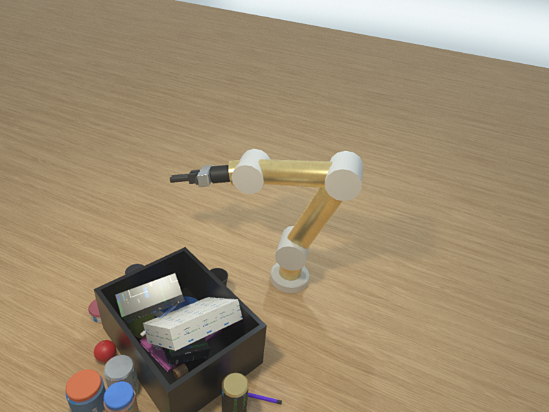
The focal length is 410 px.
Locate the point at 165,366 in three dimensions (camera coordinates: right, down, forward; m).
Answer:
(-0.304, 0.448, 1.159)

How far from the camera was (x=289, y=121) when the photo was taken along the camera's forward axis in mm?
2631

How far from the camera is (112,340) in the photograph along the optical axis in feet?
4.021

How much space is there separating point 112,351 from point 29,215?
0.833 m

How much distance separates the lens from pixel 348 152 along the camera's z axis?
1223 mm

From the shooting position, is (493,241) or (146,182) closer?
(493,241)

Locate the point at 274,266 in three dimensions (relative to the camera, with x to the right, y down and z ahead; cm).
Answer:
(-0.1, 21.9, 149.4)

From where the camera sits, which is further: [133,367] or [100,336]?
[100,336]

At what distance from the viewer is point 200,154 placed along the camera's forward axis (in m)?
2.197

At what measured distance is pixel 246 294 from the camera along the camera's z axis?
1.421 meters

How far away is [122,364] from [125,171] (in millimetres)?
1157

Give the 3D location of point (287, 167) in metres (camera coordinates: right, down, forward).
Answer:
(0.040, -0.115, 1.249)

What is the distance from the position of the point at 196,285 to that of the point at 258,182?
394 millimetres

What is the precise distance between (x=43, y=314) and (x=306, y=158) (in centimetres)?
144.4

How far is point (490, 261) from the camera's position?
5.467ft

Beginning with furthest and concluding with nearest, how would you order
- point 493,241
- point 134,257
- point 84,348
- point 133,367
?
point 493,241
point 134,257
point 84,348
point 133,367

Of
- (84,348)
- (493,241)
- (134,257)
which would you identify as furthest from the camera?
(493,241)

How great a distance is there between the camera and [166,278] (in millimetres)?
1157

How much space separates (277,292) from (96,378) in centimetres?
62.5

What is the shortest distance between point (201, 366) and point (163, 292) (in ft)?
0.791

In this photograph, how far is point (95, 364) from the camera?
116.4cm

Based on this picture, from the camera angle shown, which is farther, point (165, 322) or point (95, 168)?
point (95, 168)

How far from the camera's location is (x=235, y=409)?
3.374ft
